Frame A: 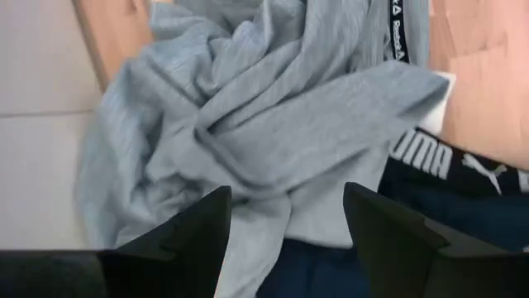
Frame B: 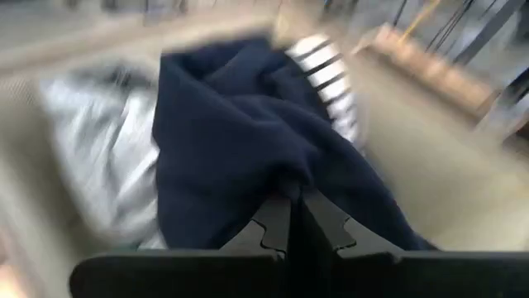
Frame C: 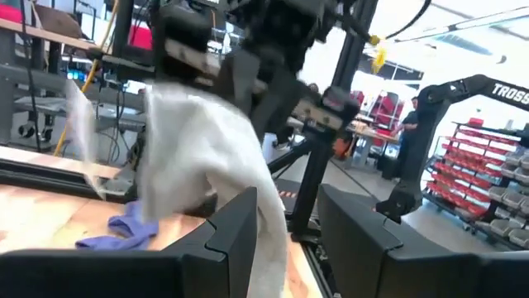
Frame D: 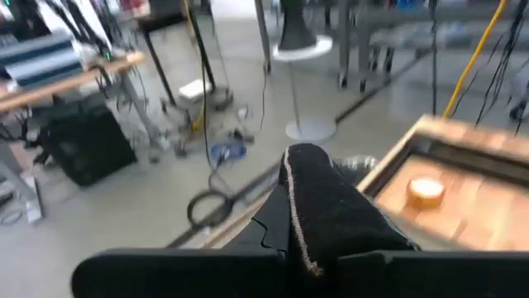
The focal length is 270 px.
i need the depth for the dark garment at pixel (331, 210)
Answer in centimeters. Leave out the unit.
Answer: 6.4
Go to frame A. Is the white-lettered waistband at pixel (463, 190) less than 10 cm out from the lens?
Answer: No.
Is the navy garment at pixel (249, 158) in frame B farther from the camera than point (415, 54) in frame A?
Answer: No.
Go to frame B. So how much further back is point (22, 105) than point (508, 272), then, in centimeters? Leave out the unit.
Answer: 14.1
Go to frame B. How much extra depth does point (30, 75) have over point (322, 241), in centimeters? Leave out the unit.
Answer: 10.4
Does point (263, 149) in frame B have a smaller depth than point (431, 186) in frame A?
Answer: Yes.
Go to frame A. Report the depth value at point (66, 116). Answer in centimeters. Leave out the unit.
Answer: 21.7
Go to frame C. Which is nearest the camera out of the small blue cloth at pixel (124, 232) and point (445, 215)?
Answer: small blue cloth at pixel (124, 232)
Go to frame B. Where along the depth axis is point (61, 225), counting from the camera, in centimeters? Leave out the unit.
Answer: 16.1
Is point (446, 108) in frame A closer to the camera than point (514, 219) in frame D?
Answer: Yes.
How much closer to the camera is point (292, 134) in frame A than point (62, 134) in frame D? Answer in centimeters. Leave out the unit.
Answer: 175.7
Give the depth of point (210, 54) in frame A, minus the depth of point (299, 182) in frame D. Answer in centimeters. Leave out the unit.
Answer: 9.6
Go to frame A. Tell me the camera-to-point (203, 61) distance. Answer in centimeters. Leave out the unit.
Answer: 17.9
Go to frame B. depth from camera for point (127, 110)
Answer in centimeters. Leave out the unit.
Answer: 19.1
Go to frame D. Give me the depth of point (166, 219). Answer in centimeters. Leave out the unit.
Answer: 168.6
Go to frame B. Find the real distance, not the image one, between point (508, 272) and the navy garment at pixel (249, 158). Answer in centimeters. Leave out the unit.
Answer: 8.0
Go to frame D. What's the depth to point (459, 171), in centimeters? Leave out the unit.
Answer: 53.7
